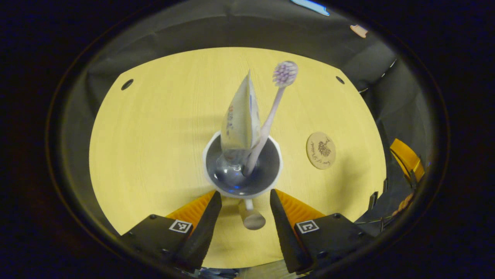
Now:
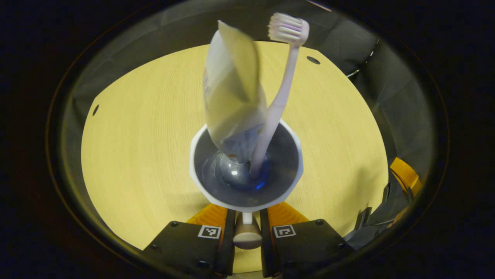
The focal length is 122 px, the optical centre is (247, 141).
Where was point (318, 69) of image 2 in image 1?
[345, 89]
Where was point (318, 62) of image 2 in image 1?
[343, 81]
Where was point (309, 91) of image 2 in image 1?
[344, 106]
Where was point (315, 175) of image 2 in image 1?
[351, 158]
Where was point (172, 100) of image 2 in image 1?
[266, 93]
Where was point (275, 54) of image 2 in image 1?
[319, 72]
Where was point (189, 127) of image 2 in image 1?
[290, 118]
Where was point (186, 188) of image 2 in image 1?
[293, 164]
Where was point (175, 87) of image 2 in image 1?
[263, 82]
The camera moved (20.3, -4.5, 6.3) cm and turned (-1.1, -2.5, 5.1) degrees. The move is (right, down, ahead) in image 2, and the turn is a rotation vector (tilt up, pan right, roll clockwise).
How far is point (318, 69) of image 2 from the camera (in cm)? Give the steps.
Match in image 1: (345, 89)
Lens distortion: too large to triangulate
Estimated depth ≈ 29.0 cm
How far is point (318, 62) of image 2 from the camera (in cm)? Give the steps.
Match in image 1: (343, 81)
Lens distortion: too large to triangulate
Estimated depth ≈ 31.1 cm
